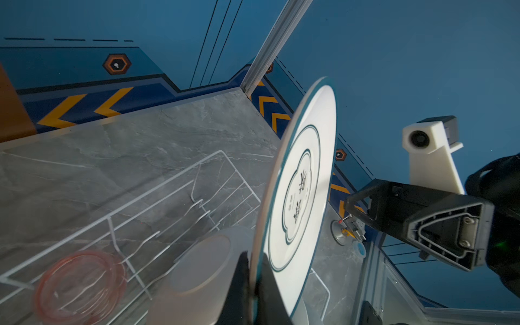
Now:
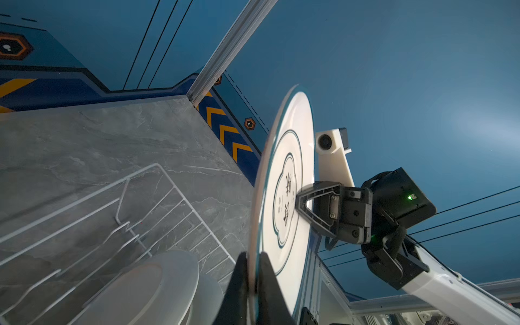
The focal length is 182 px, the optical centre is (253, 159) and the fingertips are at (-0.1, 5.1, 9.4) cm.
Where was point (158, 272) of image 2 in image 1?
[227, 242]
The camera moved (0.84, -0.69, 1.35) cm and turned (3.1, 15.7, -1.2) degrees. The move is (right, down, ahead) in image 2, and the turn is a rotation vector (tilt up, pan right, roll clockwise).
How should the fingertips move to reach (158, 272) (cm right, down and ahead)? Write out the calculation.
Same point in image 1: (227, 242)
Lens distortion: small, but non-square pixels can throw off triangulation
Depth by eye ≈ 24.2 cm
Right of the camera ≈ -12.6 cm
Down from the camera ≈ 14.0 cm
From the fingertips = (right, down, depth) - fingertips = (-12.6, 14.0, 24.2) - (-0.1, 5.1, 9.4) = (-12.5, 8.9, 14.8) cm
If I closed now, would that point be between the fingertips? no
